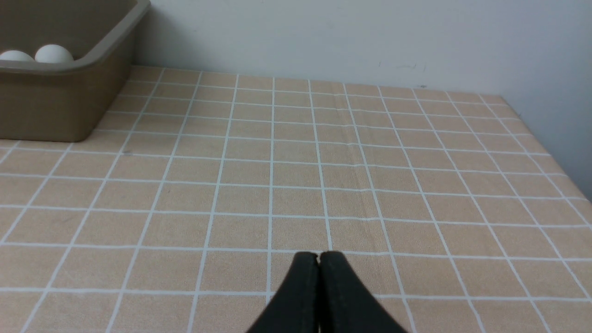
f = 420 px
Question: Find the distance between the spot at (x=226, y=119) and the camera.
1. 23.8 centimetres
2. 48.1 centimetres
3. 96.9 centimetres
4. 195.3 centimetres
Answer: 2

Question: Find the distance between the spot at (x=567, y=212) and the camera.
1. 12.9 centimetres
2. 22.8 centimetres
3. 7.3 centimetres
4. 40.2 centimetres
Answer: 4

Question: Find the distance between the spot at (x=221, y=258) and the camera.
1. 18.6 centimetres
2. 31.5 centimetres
Answer: 2

Question: Find the distance between the spot at (x=445, y=71) and the camera.
1. 58.7 centimetres
2. 32.2 centimetres
3. 17.6 centimetres
Answer: 1

Question: Find the distance between the spot at (x=126, y=260) and the camera.
1. 30.5 centimetres
2. 104.8 centimetres
3. 56.6 centimetres
4. 16.5 centimetres
Answer: 1

